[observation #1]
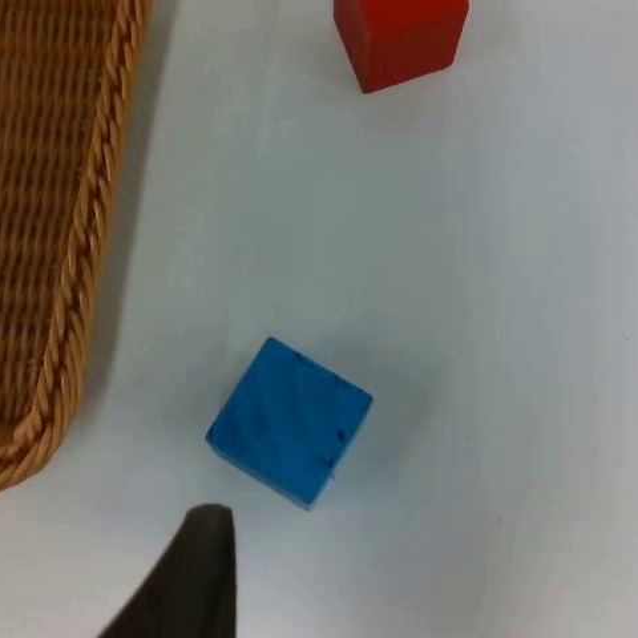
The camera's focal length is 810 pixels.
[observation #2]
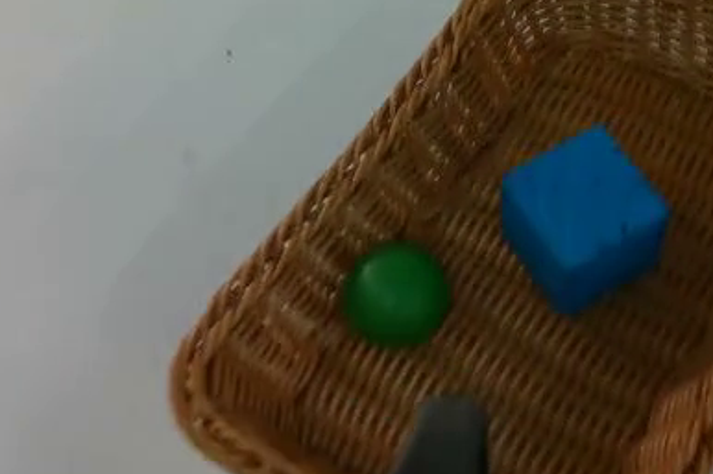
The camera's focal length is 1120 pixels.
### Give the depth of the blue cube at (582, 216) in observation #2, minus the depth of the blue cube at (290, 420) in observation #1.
13 cm.

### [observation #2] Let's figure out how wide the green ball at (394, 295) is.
About 4 cm.

